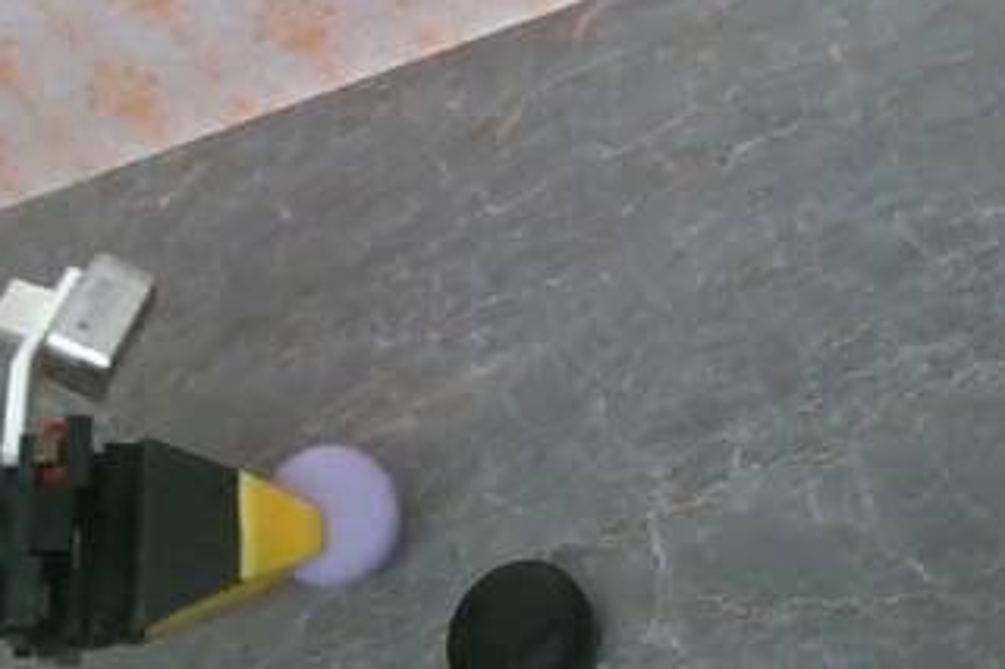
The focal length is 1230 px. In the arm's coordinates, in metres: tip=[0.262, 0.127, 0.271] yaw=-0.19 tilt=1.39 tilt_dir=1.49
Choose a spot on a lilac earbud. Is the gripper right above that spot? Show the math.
Lilac earbud: at (334, 478)
Spot straight below the gripper: below the picture
Gap right in the picture ≈ -0.186 m
Gap up in the picture ≈ 0.223 m
Picture right, in the arm's axes = (cos(yaw), sin(yaw)) = (cos(-0.19), sin(-0.19)) = (0.982, -0.189)
Picture up, in the arm's axes = (-sin(yaw), cos(yaw)) = (0.189, 0.982)
Move = gap right × picture right + gap up × picture up = -0.186 × (0.982, -0.189) + 0.223 × (0.189, 0.982) = (-0.141, 0.254) m
New position = tip + move = (0.262, 0.127) + (-0.141, 0.254) = (0.121, 0.381) m
Distance to move = √((-0.141)² + 0.254²) = 0.291 m
Lined up (within 0.02 m)? 0.291 ≥ 0.02, so no
